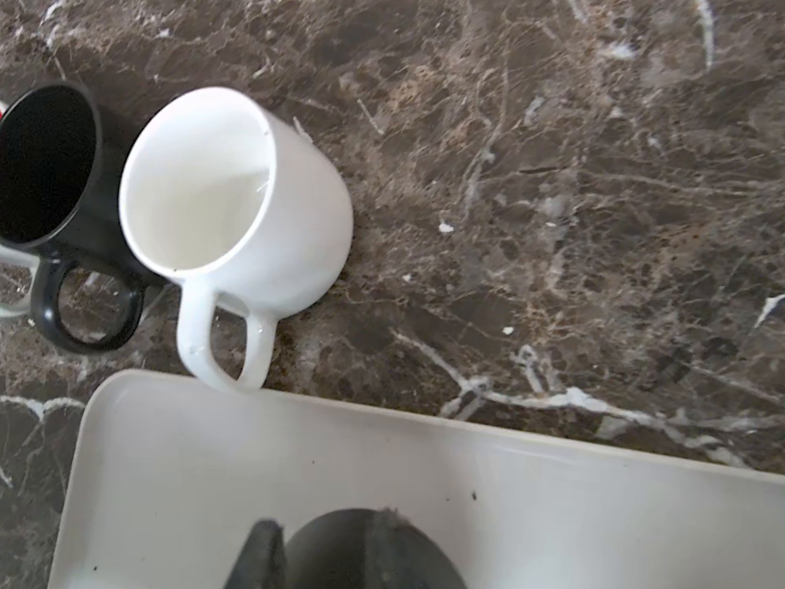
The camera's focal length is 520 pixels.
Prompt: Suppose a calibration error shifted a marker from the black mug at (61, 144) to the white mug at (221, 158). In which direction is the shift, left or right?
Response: Right

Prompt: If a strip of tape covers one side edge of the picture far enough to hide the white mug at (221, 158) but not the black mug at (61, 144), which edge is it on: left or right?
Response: Right

